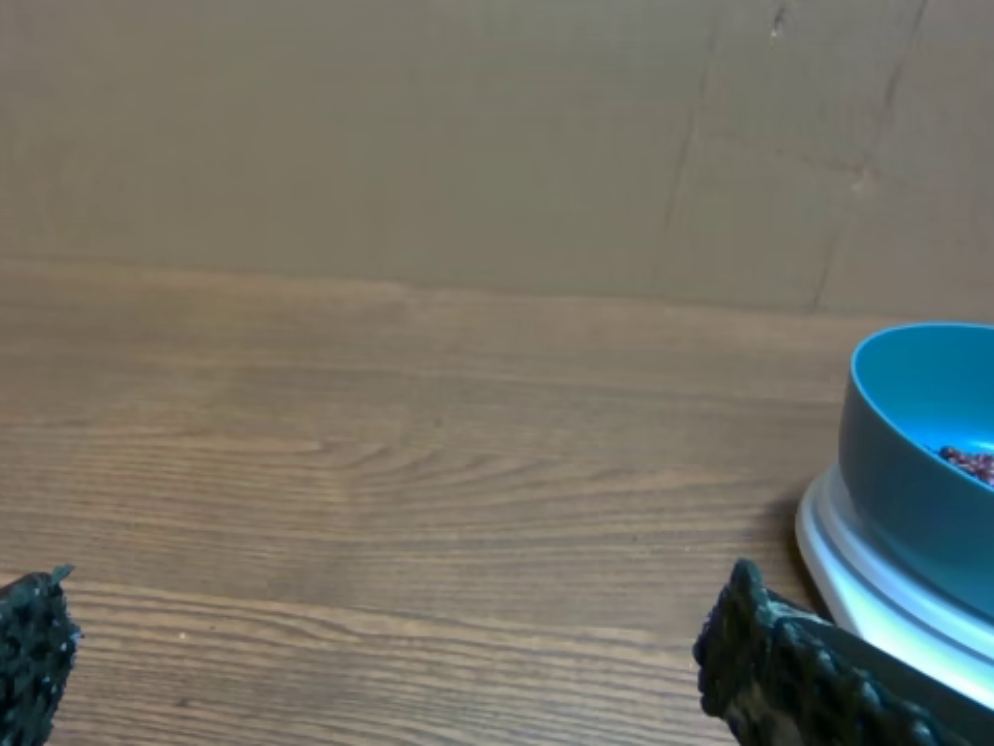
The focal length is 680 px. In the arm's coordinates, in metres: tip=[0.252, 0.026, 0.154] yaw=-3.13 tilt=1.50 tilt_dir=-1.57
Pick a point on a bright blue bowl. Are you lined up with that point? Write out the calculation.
Bright blue bowl: at (963, 477)
Spot straight below the gripper: below the image
Error right in the image: about 0.196 m
Error up in the image: about 0.115 m
Image right, in the arm's axes = (cos(yaw), sin(yaw)) = (cos(-3.13), sin(-3.13)) = (-1.000, -0.012)
Image up, in the arm's axes = (-sin(yaw), cos(yaw)) = (0.012, -1.000)
Move = error right * image right + error up * image up = 0.196 * (-1.000, -0.012) + 0.115 * (0.012, -1.000) = (-0.195, -0.117) m
New position = tip + move = (0.252, 0.026) + (-0.195, -0.117) = (0.057, -0.091) m
Length of the move = sqrt((-0.195)^2 + (-0.117)^2) = 0.227 m
Lined up (within 0.02 m)? 0.227 >= 0.02, so no
